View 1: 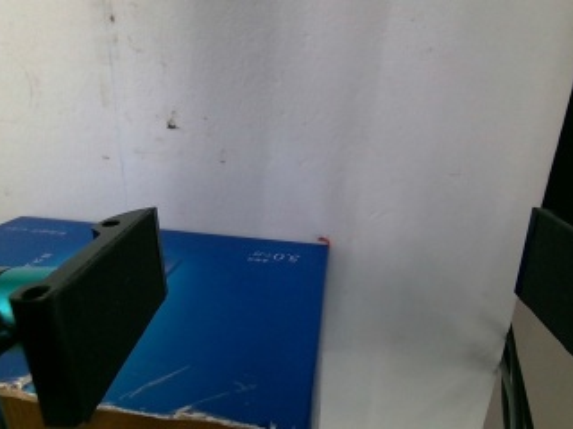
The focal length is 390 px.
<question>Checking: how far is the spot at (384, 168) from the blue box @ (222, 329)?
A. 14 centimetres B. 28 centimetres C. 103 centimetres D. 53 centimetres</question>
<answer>A</answer>
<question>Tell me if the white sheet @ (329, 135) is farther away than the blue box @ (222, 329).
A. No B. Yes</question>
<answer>B</answer>
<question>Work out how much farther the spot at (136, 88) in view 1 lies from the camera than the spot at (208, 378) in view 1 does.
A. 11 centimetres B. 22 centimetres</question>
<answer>A</answer>
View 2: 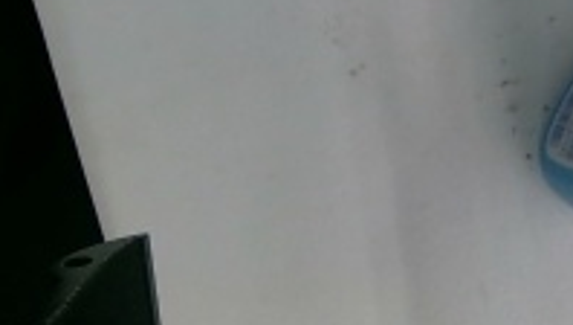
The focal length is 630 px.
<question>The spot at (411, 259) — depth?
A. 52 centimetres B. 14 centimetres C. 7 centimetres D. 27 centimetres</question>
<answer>D</answer>
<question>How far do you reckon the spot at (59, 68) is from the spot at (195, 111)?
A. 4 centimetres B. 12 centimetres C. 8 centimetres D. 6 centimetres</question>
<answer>D</answer>
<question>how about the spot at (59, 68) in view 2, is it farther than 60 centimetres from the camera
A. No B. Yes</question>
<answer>A</answer>
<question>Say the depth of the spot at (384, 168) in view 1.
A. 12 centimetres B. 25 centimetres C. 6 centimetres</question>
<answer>B</answer>
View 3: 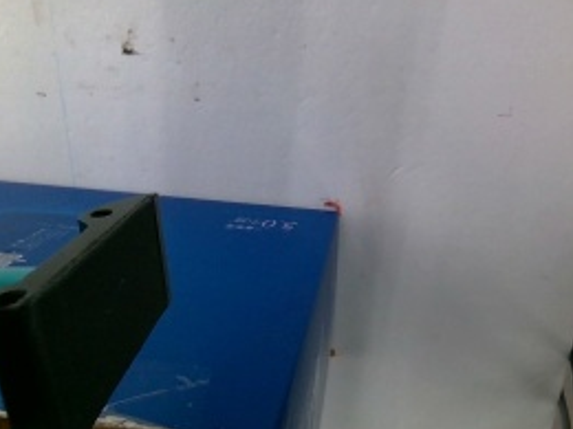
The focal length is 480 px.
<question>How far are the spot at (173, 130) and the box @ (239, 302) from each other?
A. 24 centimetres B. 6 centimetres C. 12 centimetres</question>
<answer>C</answer>
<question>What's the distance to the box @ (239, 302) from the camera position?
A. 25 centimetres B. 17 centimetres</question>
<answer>B</answer>
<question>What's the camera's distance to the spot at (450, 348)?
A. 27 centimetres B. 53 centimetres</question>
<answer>A</answer>
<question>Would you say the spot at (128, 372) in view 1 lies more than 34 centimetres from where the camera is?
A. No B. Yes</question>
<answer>A</answer>
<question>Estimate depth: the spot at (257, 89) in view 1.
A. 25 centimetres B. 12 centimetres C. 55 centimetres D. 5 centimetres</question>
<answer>A</answer>
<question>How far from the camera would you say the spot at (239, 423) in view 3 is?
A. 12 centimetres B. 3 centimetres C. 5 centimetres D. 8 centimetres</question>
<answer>A</answer>
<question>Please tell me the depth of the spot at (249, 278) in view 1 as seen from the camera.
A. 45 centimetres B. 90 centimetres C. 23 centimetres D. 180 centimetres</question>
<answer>C</answer>
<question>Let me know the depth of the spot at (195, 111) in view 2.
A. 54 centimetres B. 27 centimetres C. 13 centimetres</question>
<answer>B</answer>
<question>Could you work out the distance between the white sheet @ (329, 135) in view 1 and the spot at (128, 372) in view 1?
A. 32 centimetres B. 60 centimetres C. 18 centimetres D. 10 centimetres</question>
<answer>C</answer>
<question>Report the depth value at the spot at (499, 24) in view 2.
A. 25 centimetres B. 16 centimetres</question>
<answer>A</answer>
